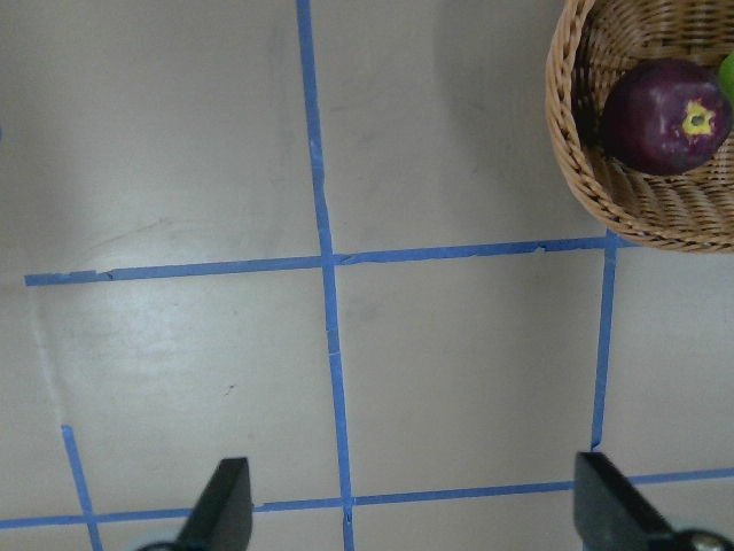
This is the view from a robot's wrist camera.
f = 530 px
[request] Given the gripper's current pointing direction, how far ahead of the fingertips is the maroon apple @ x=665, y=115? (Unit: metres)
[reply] About 0.187 metres.
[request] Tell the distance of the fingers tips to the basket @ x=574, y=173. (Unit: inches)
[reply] Looks like 10.4 inches.
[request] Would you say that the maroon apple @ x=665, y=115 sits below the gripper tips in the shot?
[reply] No.
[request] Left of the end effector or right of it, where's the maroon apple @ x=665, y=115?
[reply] Right for the maroon apple @ x=665, y=115.
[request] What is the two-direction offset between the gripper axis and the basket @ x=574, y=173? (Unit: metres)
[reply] It's 0.124 metres right and 0.103 metres up.
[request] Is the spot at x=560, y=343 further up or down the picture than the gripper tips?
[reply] In the picture, the spot at x=560, y=343 appears further up.
